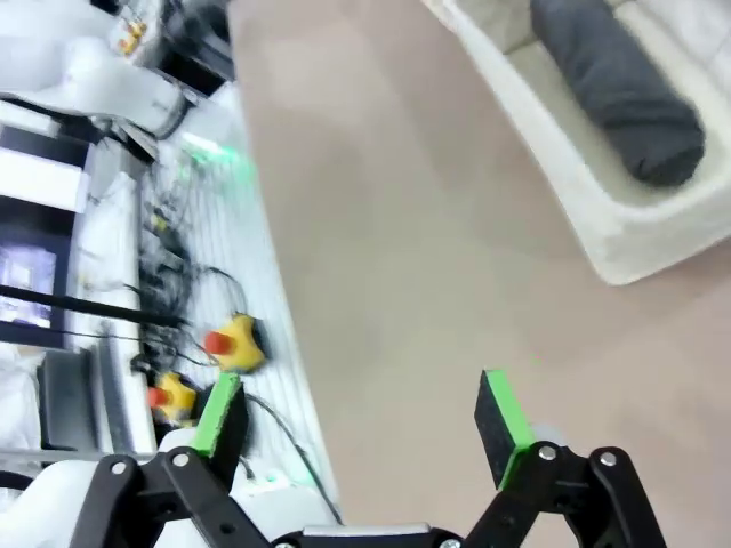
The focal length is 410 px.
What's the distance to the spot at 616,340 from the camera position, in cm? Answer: Its depth is about 27.8 cm.
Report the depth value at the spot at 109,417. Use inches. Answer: Looks like 36.6 in.
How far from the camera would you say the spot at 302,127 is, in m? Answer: It's roughly 0.527 m from the lens.
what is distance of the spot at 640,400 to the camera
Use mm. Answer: Close to 257 mm.
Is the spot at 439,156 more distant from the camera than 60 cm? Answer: no
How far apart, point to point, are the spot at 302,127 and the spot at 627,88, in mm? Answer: About 408 mm apart.
